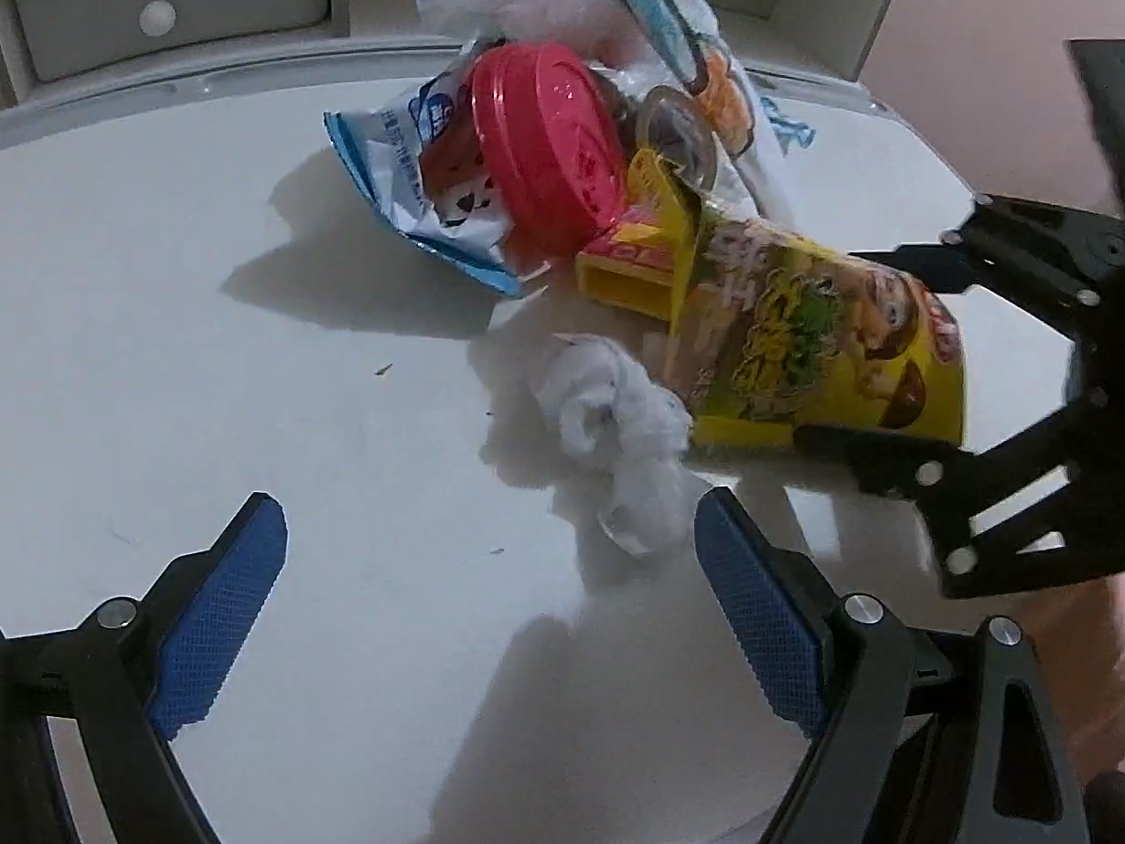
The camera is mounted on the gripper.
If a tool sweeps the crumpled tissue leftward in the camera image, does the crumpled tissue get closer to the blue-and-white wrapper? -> yes
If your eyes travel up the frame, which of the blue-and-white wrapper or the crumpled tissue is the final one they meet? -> the blue-and-white wrapper
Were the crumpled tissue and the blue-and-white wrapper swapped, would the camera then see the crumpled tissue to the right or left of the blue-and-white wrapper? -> left
